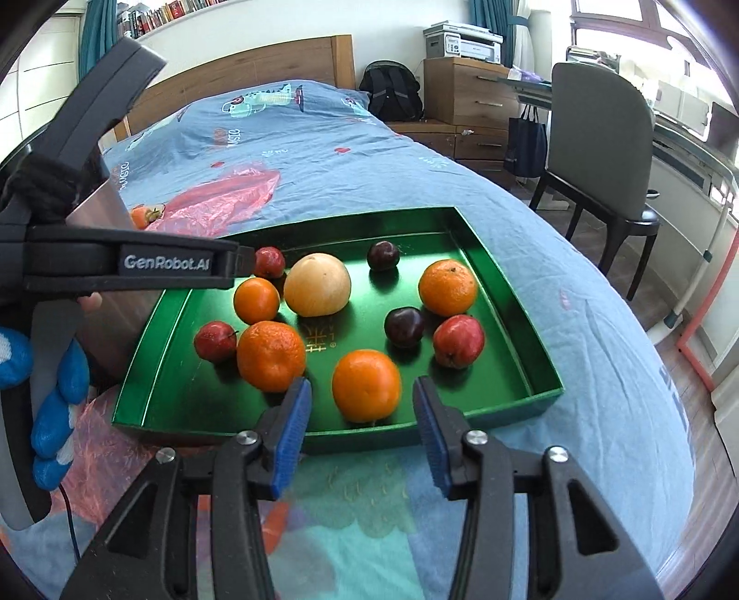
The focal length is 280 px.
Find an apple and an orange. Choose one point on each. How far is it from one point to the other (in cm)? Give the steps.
Apple: pixel (460, 336), depth ≈ 16.7 cm
Orange: pixel (365, 382), depth ≈ 14.9 cm
Gap across the image ≈ 6.3 cm
Depth gap = 16.7 - 14.9 = 1.8 cm
Distance = sqrt(gap across the image^2 + depth gap^2) = sqrt(6.3^2 + 1.8^2) = 6.6 cm
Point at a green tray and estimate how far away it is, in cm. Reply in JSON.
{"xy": [175, 399], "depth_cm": 17.9}
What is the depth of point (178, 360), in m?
0.206
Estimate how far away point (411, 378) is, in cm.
18.1
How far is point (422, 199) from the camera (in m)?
0.358
